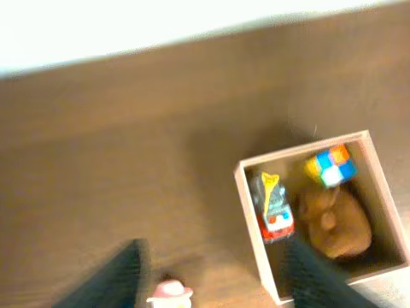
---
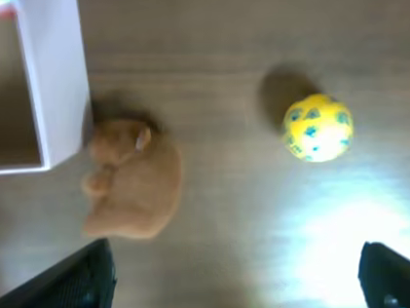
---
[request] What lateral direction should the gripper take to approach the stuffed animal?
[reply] Left.
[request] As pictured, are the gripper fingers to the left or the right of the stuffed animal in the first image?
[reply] Left.
